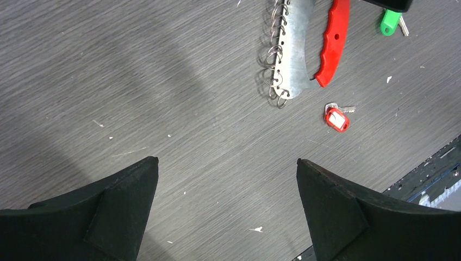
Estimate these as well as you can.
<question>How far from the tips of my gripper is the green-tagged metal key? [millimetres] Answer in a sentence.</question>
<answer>The gap between the jaw tips and the green-tagged metal key is about 290 mm.</answer>
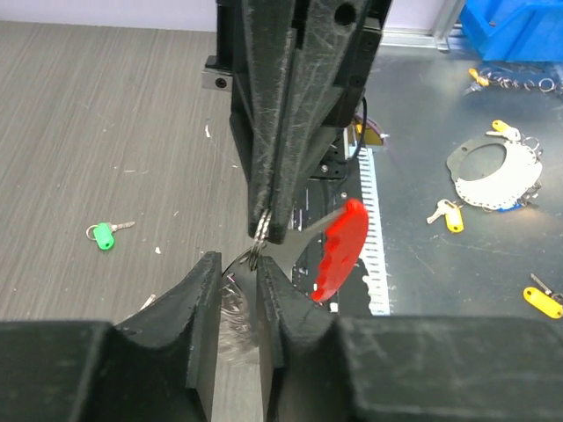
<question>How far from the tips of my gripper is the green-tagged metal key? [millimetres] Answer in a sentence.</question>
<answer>The gap between the jaw tips and the green-tagged metal key is about 447 mm.</answer>
